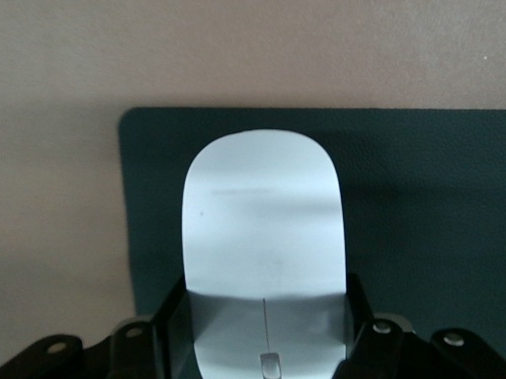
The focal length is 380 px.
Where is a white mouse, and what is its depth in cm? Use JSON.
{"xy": [262, 241], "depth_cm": 14.1}
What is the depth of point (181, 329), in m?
0.134
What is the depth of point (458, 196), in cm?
17.2
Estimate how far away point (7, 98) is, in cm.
18.2
